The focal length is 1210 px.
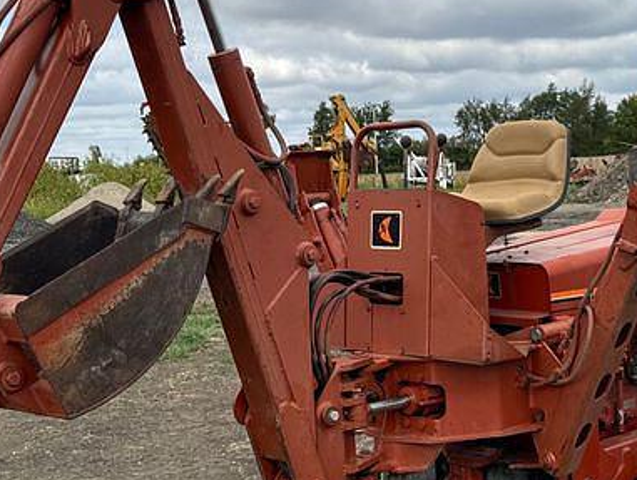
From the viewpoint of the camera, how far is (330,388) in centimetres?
425

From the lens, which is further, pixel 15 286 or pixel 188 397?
pixel 188 397

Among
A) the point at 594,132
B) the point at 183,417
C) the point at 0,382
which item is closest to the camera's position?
the point at 0,382

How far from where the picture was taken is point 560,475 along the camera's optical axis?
15.0ft

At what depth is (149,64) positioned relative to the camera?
3.92 m

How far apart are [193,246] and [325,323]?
0.65 metres

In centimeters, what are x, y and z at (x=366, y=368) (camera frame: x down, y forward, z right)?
(47, 439, 18)

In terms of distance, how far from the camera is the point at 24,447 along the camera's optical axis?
29.4 feet

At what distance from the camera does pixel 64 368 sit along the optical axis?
3.55m

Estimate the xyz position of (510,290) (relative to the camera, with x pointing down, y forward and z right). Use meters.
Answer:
(0.20, 4.85, 0.78)

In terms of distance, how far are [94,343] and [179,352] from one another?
358 inches

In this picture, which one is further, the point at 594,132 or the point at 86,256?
the point at 594,132

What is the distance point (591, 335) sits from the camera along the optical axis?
4.43m

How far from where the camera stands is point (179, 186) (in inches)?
158

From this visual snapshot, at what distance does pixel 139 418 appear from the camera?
9.72m

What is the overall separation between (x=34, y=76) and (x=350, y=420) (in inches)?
63.0

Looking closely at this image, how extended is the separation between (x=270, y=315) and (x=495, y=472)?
1316 millimetres

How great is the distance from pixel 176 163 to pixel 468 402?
142 centimetres

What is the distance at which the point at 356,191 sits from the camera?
4705mm

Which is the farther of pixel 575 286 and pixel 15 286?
pixel 575 286

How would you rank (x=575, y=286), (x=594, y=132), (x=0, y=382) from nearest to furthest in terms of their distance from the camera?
(x=0, y=382) < (x=575, y=286) < (x=594, y=132)

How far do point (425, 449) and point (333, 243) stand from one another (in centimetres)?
87

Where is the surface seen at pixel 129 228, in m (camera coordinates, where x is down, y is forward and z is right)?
(-0.03, 3.98, -0.61)
